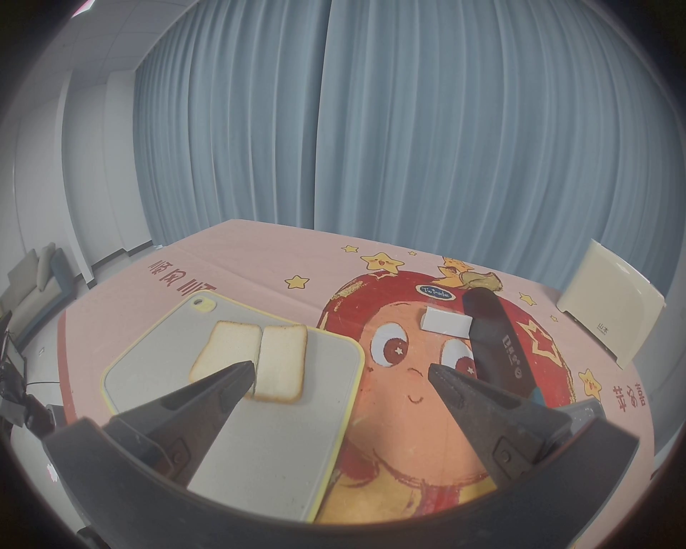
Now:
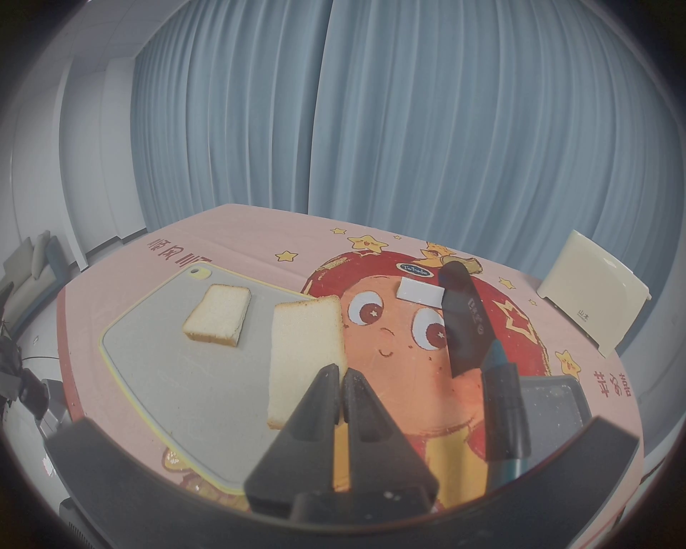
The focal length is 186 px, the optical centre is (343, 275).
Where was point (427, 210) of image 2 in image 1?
[437, 219]
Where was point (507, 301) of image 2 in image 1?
[530, 321]
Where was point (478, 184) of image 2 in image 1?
[487, 190]
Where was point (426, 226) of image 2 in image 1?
[436, 236]
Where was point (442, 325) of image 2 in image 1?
[471, 358]
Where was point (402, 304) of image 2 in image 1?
[428, 336]
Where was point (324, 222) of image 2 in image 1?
[333, 238]
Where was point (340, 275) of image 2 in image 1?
[358, 304]
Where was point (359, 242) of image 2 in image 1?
[374, 261]
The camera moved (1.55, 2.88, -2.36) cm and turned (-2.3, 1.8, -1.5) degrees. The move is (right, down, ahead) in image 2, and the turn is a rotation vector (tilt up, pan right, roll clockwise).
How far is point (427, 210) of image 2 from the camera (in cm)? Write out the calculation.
Match in image 1: (437, 219)
Lens distortion: too large to triangulate
Estimated depth ≈ 79.9 cm
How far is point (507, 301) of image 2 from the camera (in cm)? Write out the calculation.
Match in image 1: (530, 321)
Lens distortion: too large to triangulate
Estimated depth ≈ 25.4 cm
